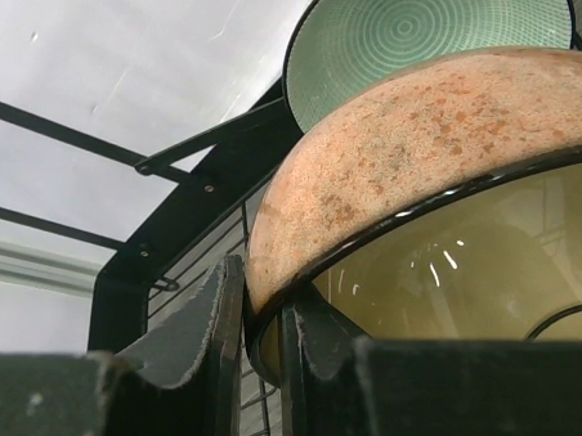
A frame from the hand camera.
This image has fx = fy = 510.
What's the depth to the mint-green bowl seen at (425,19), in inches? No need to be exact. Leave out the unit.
8
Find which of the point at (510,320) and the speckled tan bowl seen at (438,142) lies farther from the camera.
point at (510,320)
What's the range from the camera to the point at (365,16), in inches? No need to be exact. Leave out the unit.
8
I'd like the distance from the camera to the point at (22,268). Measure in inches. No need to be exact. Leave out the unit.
20
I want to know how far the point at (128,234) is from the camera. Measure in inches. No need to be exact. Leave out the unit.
21
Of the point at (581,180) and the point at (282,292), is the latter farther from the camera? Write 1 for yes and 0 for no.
0
